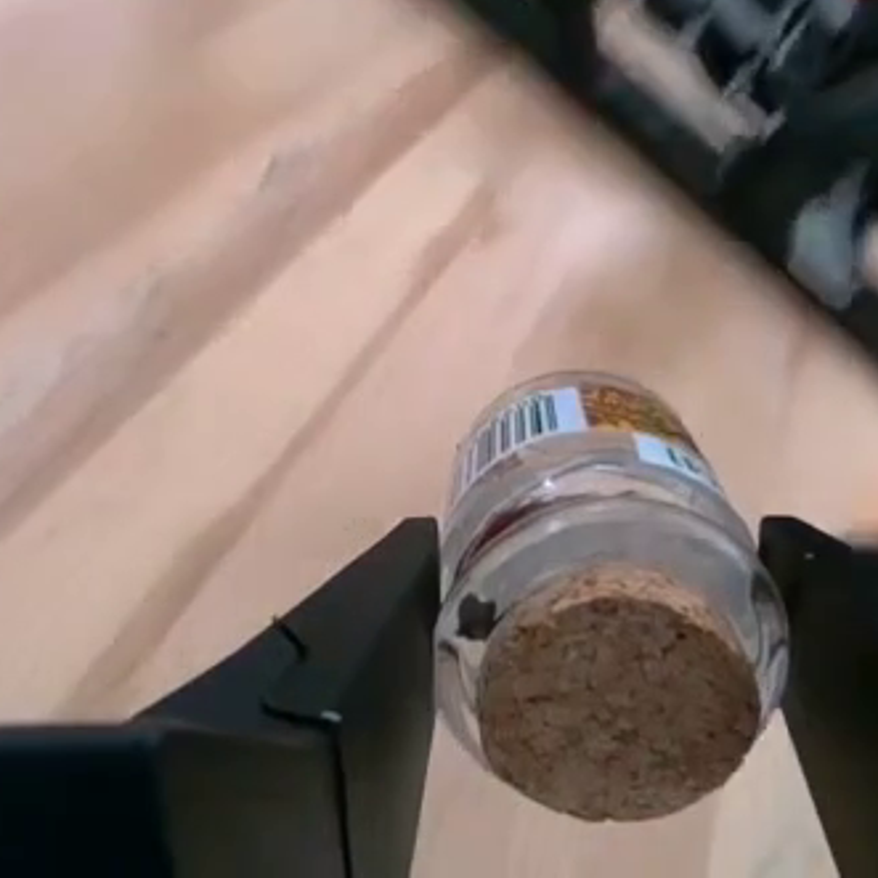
1.2 centimeters wide hole, the cork lid pass or not
Nope
